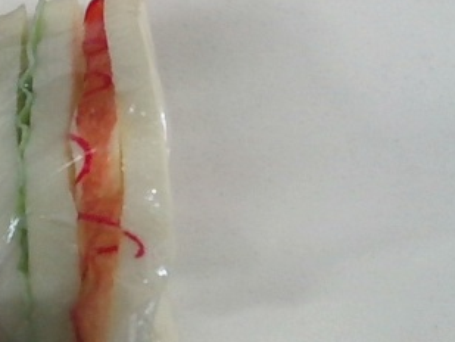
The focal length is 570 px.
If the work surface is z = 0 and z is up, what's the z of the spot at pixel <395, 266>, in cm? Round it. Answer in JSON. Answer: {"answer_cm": 0}
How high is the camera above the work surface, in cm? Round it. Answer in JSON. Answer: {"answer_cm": 24}
